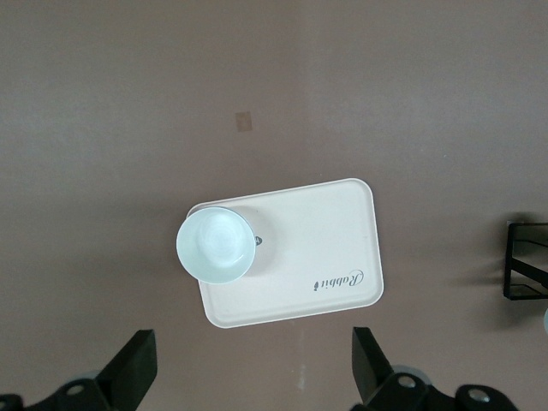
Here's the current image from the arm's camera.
Give me the depth of pixel (44,105). The picture puts pixel (44,105) at a depth of 52.1 cm.
For pixel (202,276) and pixel (202,376), whose distance to the camera is larger? Of pixel (202,276) and pixel (202,376), the one sitting further away is pixel (202,376).
Give the depth of pixel (243,288) relative to the camera. Pixel (243,288) appears at a camera distance of 56.5 cm.
Is the gap between the camera and pixel (74,165) smaller than 30 cm? No
